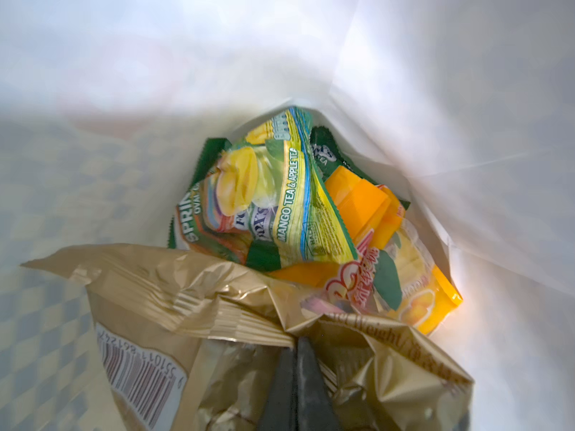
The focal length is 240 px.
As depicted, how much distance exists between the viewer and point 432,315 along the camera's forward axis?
0.184m

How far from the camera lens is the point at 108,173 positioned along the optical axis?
0.131 metres

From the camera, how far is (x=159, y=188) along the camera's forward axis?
17.4 centimetres

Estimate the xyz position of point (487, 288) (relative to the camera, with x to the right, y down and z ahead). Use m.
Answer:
(0.135, 0.046, 0.159)

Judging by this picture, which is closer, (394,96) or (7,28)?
(7,28)

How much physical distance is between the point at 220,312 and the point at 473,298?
182 millimetres

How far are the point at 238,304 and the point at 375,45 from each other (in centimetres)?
11.3

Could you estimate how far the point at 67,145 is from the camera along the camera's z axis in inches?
4.10

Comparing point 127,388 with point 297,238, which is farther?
point 297,238

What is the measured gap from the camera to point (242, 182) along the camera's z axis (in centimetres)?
15.8

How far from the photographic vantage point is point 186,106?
0.449 ft

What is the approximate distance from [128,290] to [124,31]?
0.290 feet

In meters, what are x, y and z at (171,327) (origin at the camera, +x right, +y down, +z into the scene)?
(-0.043, 0.039, 0.092)

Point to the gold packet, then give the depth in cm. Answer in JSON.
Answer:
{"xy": [173, 298], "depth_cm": 9.8}

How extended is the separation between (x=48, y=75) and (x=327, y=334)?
0.123 metres

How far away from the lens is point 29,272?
0.386 feet

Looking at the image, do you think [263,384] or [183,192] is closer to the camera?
[263,384]

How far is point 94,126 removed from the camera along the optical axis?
4.20 inches
